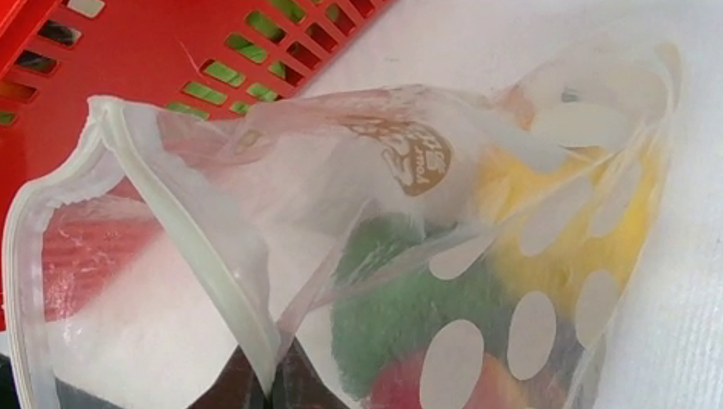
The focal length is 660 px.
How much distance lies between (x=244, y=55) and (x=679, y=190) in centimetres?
22.4

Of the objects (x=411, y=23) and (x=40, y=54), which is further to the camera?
(x=411, y=23)

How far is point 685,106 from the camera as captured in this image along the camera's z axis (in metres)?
0.348

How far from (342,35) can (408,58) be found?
0.042m

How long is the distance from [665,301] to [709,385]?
0.043m

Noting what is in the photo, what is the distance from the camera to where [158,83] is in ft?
1.015

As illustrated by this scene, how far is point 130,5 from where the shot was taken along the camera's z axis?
0.840 feet

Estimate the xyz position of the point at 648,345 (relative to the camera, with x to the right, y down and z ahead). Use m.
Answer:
(0.139, 0.070, 0.338)

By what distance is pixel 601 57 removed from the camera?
0.361 metres

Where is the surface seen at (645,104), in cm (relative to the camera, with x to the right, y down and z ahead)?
(13.4, -4.6, 34.2)

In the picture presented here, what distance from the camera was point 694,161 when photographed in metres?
0.343

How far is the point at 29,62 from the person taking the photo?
0.795 ft

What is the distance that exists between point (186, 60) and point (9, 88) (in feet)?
0.273

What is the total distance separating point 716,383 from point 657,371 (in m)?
0.024

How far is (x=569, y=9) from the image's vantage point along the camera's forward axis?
0.374 meters

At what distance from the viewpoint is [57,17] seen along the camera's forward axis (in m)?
0.231

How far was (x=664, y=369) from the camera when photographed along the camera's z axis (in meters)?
0.334

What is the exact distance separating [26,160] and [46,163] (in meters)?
0.014

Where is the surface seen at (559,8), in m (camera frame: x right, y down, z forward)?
(0.103, -0.102, 0.376)
